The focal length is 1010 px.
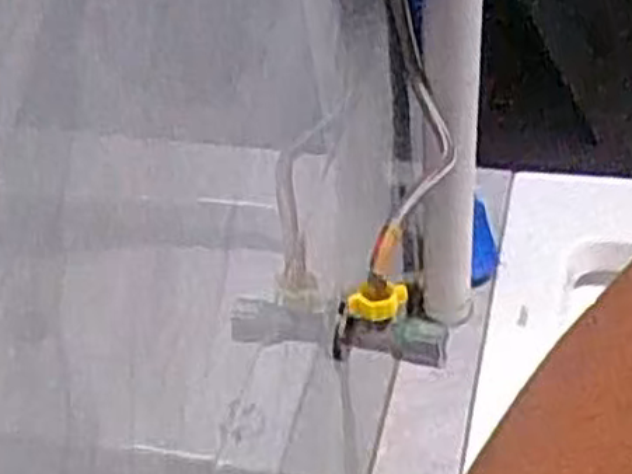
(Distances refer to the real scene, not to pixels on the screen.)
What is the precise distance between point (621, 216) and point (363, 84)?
459mm

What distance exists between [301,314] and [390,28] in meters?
0.260

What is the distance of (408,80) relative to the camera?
97.0cm

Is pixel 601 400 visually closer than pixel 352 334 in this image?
Yes

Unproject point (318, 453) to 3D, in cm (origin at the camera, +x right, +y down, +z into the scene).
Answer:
(0.3, 20.2, 95.4)

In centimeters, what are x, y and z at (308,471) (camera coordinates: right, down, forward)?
(-0.6, 21.9, 95.7)

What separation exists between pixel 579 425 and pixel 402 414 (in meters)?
0.682

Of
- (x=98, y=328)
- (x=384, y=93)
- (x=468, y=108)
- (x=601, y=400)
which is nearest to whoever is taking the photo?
(x=601, y=400)

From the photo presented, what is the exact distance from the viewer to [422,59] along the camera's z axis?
971mm

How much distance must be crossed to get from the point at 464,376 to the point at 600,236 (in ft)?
0.972

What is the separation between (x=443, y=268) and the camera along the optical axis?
1.130 meters

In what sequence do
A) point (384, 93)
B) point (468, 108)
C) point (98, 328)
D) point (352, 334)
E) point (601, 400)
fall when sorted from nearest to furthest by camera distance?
point (601, 400), point (98, 328), point (352, 334), point (384, 93), point (468, 108)

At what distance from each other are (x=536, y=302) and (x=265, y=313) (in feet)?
1.453

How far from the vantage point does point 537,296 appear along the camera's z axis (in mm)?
1090

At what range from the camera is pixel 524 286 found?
1.078m

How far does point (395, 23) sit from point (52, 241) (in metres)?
0.581

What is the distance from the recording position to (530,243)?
1125mm

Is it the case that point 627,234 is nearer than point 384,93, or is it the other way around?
point 384,93

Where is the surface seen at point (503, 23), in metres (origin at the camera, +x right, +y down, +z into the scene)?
(0.171, -0.194, 0.903)

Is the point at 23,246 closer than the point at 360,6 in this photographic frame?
Yes

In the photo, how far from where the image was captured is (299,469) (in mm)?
954

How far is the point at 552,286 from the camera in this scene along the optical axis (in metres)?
1.095

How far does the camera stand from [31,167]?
31.4 centimetres
